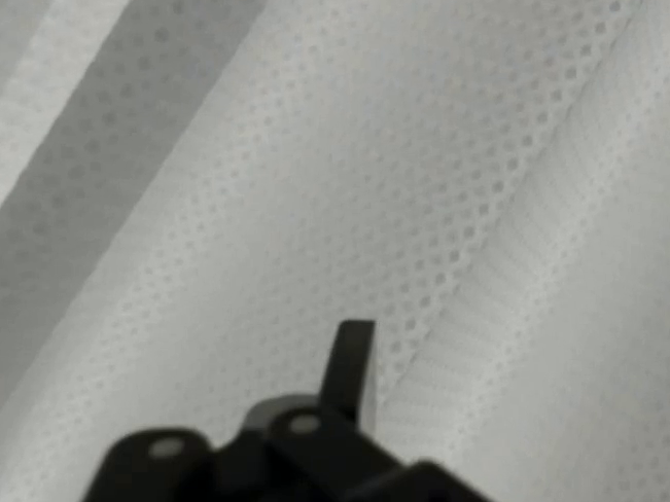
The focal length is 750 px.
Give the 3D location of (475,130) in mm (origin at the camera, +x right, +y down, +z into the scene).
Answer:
(51, -44, 269)

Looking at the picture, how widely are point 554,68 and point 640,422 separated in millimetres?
141

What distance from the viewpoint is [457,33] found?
281 mm

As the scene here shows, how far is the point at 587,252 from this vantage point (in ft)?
1.099

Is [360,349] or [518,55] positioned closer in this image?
[360,349]

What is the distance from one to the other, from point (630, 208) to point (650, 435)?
0.105m

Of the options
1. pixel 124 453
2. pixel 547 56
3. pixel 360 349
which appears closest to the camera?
pixel 124 453

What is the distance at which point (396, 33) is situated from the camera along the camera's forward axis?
0.299 m

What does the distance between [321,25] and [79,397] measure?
0.186 m

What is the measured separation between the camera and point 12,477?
0.333 meters

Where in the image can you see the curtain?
[506, 184]

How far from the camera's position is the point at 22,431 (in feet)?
1.089

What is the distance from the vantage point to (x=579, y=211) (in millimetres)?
345

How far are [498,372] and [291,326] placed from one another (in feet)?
0.334

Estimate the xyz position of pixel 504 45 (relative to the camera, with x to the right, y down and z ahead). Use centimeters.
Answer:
(6.1, -7.4, 26.9)

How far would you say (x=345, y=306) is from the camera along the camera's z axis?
11.35 inches

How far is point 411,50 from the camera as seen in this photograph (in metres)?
0.293
